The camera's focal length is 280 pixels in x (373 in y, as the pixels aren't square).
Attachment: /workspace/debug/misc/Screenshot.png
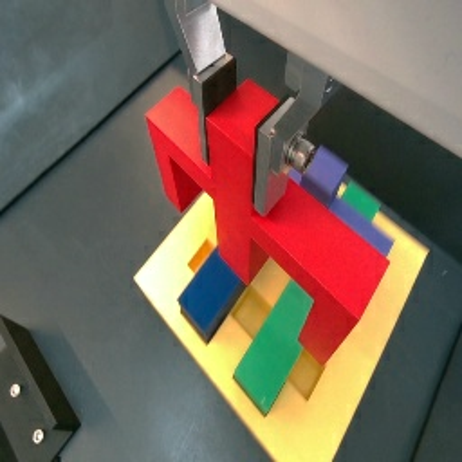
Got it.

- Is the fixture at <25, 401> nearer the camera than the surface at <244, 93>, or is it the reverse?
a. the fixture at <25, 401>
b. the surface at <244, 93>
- b.
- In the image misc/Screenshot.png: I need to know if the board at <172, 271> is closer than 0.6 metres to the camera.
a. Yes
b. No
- a.
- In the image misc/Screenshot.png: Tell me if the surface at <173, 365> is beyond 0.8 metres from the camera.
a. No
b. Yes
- a.
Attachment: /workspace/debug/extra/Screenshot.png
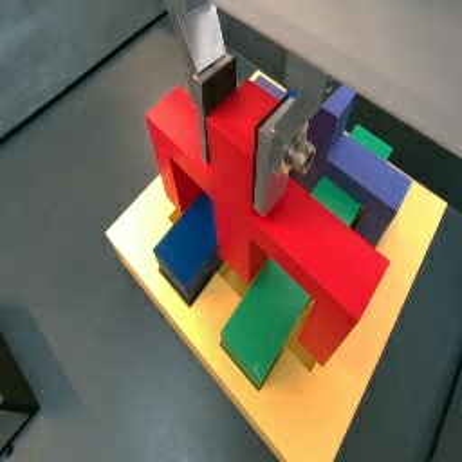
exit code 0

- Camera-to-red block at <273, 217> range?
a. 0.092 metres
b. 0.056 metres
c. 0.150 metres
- c.
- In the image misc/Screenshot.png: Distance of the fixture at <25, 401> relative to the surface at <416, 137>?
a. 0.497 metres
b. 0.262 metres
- a.
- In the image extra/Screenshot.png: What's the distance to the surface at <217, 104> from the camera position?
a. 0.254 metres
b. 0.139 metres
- b.
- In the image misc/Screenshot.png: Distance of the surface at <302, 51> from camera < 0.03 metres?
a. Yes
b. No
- b.
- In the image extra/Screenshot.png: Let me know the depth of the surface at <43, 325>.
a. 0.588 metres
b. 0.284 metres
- b.
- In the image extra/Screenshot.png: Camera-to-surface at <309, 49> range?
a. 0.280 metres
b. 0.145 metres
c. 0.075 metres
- c.
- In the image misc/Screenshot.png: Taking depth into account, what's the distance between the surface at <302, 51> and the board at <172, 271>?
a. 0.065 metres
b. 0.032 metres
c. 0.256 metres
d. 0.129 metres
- c.
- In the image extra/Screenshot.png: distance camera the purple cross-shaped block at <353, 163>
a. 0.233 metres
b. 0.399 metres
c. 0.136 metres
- a.
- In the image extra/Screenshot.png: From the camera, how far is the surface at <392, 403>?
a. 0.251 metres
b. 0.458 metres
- a.
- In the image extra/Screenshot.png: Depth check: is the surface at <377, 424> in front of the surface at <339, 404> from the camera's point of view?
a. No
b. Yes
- a.
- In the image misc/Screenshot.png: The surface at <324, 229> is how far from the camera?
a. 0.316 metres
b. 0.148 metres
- b.
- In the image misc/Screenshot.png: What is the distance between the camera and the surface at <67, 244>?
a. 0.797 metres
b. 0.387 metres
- b.
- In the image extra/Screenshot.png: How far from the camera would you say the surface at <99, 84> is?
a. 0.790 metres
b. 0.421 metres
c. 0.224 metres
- b.
